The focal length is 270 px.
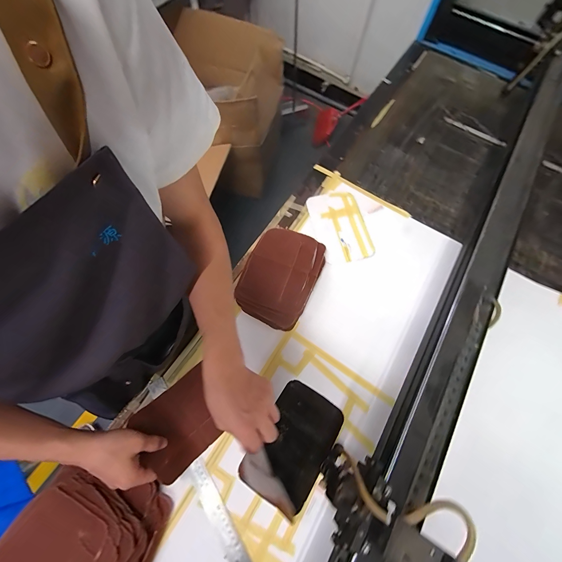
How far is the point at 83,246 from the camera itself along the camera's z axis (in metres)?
0.24

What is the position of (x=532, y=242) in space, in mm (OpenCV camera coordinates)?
(641, -98, 695)

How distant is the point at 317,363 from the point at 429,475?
0.814 feet

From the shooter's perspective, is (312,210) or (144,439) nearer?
(144,439)

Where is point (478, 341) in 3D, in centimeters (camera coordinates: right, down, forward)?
(35.2, 10.8, 48.7)

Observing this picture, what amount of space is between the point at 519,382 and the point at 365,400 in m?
0.39

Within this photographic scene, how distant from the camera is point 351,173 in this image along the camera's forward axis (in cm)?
75.3

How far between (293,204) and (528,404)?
0.71 meters

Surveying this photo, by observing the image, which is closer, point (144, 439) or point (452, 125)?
point (144, 439)

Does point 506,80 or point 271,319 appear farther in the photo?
point 506,80

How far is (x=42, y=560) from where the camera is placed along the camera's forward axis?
371 millimetres

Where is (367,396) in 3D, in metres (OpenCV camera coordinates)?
(0.173, 0.230, 0.545)

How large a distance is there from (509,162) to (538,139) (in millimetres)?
77

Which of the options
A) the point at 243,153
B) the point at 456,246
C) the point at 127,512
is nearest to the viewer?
the point at 127,512

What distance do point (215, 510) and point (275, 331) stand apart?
32.1cm

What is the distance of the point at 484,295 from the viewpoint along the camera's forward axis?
1.697ft

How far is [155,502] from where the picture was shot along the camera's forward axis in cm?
44.4

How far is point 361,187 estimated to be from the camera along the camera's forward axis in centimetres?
73.5

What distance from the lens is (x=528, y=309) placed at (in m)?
0.65

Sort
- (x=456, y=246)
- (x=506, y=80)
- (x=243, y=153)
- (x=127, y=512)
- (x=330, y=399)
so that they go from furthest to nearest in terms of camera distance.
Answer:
(x=243, y=153), (x=506, y=80), (x=456, y=246), (x=330, y=399), (x=127, y=512)

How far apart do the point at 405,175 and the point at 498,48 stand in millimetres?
605

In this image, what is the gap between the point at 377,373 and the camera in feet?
1.88

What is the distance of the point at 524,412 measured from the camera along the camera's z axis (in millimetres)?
607
